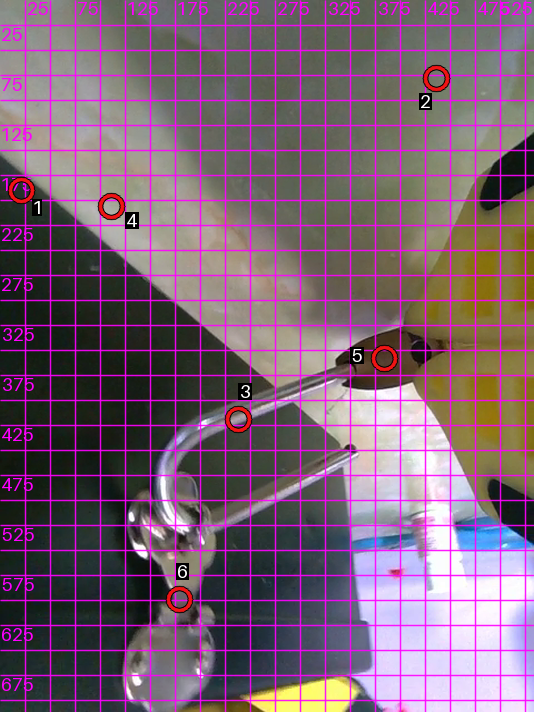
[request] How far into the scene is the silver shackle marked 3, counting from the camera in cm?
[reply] I'd say 9.1 cm.
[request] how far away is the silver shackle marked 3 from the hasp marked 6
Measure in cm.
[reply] About 3.5 cm, straight-line.
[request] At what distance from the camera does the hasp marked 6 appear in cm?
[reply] 7.8 cm, roughly.
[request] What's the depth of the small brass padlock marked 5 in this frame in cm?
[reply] Close to 10.4 cm.
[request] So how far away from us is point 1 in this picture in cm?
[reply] I'd say 8.1 cm.
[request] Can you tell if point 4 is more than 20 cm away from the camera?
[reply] No.
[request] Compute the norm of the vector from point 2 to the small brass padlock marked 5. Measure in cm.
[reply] 5.7 cm
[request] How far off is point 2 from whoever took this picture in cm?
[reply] Roughly 7.0 cm.
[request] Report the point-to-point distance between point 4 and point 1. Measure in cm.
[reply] They're about 1.6 cm apart.
